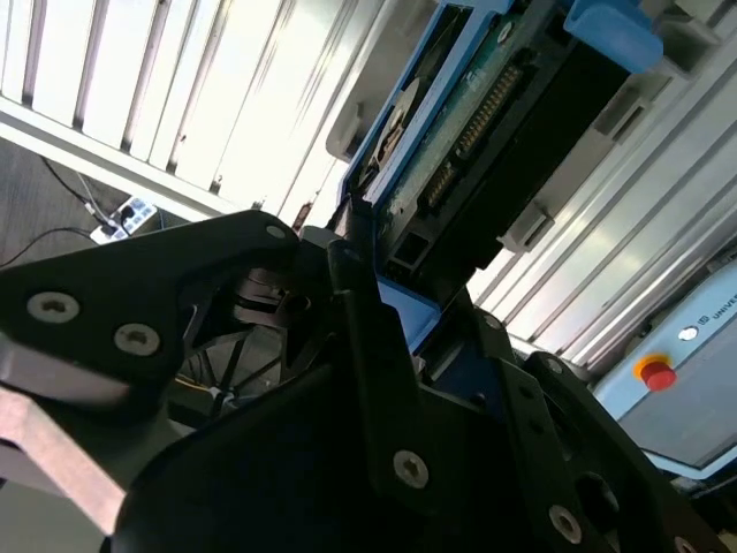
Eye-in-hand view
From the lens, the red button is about 446 mm away.
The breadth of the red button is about 28 mm.
